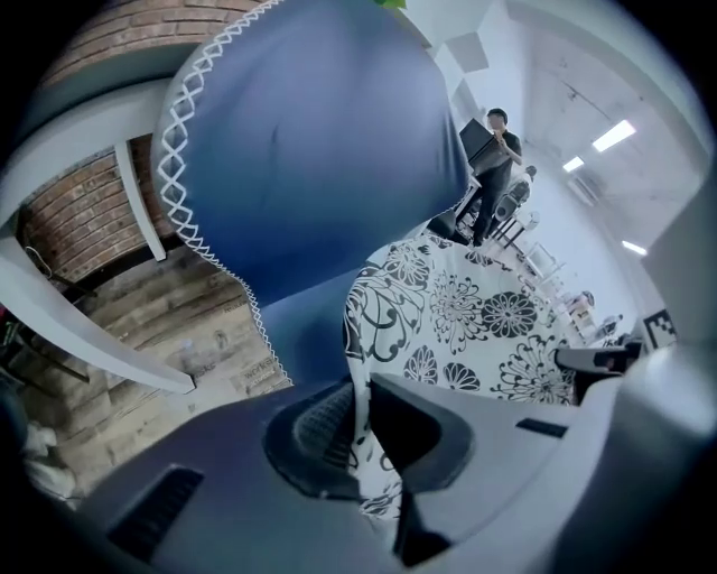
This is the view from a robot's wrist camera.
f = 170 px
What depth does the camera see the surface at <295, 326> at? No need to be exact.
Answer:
26 cm
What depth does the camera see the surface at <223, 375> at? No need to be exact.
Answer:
48 cm
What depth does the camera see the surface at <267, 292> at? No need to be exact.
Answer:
22 cm
